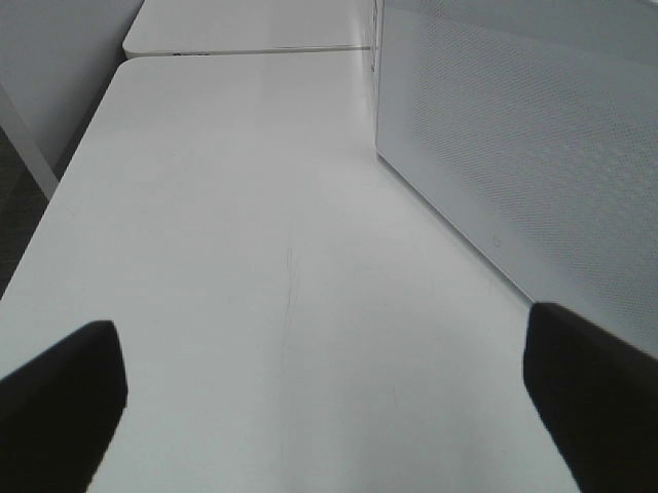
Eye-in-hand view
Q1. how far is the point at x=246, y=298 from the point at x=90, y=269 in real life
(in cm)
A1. 15.0 cm

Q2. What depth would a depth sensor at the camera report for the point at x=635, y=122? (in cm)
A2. 27.6 cm

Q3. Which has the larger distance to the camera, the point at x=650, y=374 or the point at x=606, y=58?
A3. The point at x=606, y=58

